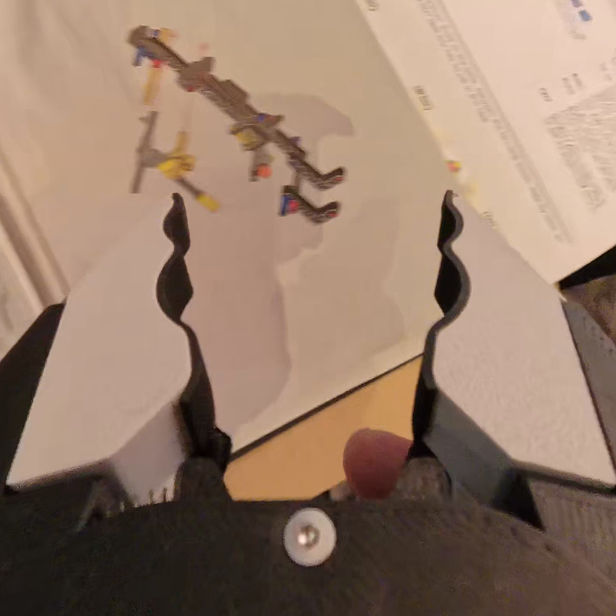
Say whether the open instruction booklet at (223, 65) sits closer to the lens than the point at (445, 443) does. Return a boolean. False
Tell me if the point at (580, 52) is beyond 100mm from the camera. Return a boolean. True
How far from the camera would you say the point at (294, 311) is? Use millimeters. About 210mm.
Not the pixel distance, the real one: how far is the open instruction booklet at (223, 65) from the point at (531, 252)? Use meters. About 0.178m.
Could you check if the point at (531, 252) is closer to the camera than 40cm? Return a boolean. True
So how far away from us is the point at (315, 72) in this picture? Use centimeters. About 19.7cm.
